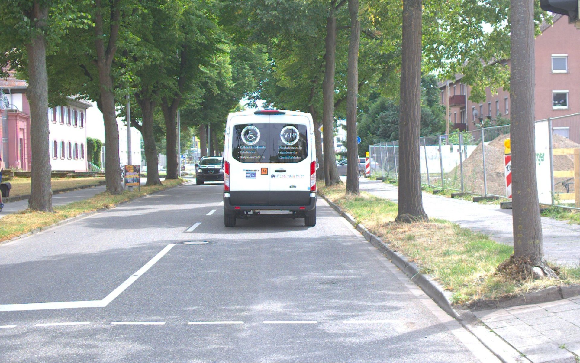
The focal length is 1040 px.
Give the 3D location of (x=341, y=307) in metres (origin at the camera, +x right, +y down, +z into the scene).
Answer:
(0.55, 1.32, 10.61)

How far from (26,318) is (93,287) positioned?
2197mm

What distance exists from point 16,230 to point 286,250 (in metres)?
7.79

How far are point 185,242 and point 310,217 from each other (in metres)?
4.18

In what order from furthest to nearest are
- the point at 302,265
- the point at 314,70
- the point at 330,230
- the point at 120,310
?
1. the point at 314,70
2. the point at 330,230
3. the point at 302,265
4. the point at 120,310

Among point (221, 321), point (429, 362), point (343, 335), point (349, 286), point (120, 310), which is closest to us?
point (429, 362)

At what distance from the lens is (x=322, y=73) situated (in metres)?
54.1

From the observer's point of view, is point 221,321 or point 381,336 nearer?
point 381,336

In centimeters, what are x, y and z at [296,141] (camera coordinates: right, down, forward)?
(18, -74, 2119)

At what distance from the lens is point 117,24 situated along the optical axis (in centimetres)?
3893

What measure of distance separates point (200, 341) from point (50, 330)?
5.04 ft

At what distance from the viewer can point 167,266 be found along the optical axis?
1470 centimetres

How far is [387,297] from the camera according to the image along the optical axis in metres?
11.4

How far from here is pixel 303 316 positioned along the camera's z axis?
32.9ft

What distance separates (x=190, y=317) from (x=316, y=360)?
8.19 ft

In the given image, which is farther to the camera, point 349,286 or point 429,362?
point 349,286

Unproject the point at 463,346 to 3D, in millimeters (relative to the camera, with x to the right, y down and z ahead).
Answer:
(1435, 1370, 8468)

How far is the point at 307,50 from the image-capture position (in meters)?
53.9

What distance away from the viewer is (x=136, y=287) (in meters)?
12.4

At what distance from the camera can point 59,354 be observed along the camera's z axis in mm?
8227

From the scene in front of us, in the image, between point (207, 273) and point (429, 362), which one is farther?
point (207, 273)

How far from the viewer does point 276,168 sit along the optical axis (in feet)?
69.3

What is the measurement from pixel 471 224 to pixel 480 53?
353 centimetres
